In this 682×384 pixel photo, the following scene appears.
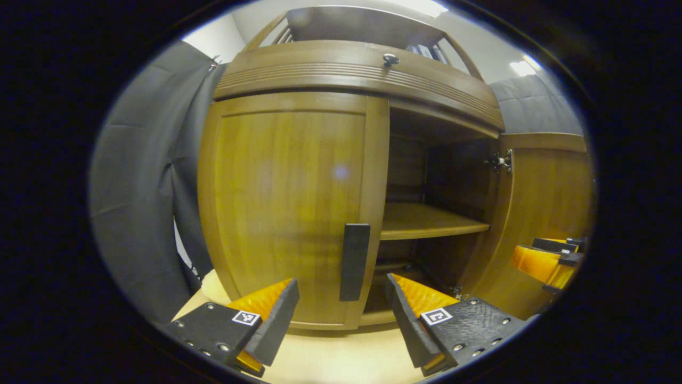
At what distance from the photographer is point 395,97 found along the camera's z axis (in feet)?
0.729

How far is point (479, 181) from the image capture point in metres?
0.318

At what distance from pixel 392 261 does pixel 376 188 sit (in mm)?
557

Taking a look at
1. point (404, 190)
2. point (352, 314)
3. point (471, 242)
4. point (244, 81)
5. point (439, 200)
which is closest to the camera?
point (244, 81)

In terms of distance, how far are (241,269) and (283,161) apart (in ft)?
0.707

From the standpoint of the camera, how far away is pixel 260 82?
0.194m

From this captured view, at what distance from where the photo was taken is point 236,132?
0.653 ft

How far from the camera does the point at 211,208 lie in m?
0.209

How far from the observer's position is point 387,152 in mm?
228

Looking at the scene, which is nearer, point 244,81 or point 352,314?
point 244,81

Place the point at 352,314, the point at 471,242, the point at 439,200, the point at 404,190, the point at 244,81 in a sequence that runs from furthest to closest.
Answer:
1. the point at 404,190
2. the point at 439,200
3. the point at 471,242
4. the point at 352,314
5. the point at 244,81

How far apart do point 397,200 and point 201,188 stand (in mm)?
569

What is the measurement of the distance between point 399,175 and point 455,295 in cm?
49.1

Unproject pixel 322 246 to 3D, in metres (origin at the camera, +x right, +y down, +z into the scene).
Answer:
(-0.026, 0.085, 0.236)

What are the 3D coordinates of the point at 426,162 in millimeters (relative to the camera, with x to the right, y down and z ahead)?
(324, -136, 573)

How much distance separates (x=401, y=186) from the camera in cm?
58.2

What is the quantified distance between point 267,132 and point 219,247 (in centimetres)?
22.2

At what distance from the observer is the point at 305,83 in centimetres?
20.2

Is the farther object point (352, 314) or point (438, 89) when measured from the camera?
point (352, 314)

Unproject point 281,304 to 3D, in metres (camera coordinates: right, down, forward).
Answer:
(-0.044, 0.092, 0.095)

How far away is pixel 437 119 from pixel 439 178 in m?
0.308

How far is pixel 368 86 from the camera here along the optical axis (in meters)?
0.211

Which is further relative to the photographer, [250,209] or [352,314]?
[352,314]
